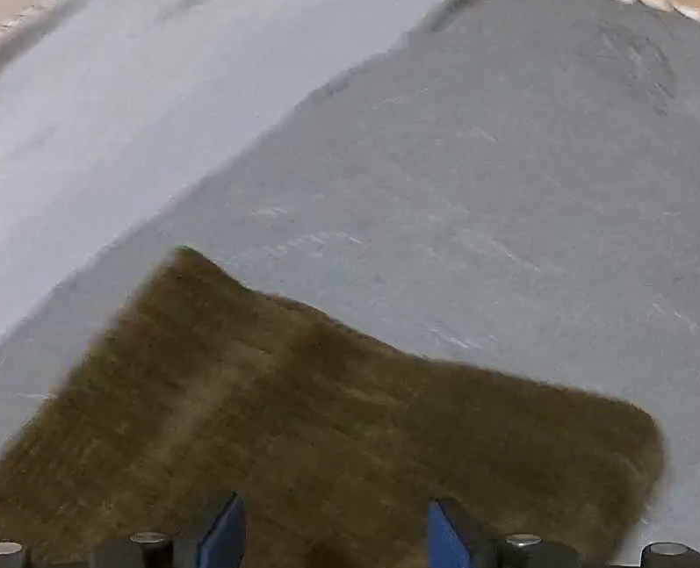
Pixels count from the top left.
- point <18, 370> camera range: 31.2 cm
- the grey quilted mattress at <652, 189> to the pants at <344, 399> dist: 18.4 cm
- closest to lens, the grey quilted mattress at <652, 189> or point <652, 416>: point <652, 416>
